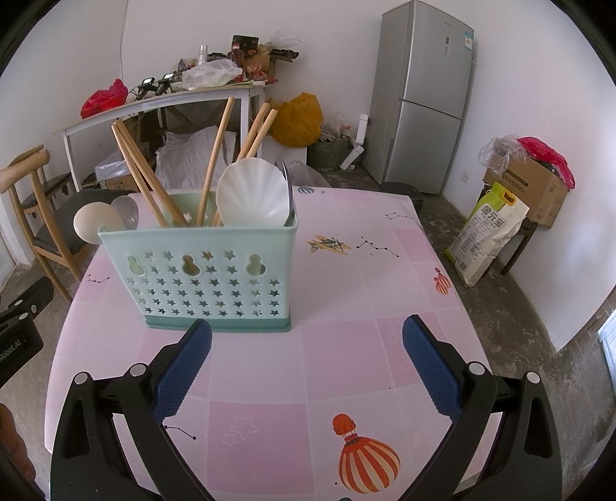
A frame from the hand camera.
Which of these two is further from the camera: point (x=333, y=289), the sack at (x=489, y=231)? the sack at (x=489, y=231)
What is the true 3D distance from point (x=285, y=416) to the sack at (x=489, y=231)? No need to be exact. 117 centimeters
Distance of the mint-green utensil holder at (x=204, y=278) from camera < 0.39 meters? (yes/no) yes
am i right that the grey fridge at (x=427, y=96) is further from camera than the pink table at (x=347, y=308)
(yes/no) yes
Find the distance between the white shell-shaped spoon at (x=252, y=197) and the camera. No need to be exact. 19 centimeters
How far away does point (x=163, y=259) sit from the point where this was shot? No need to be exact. 18 centimeters
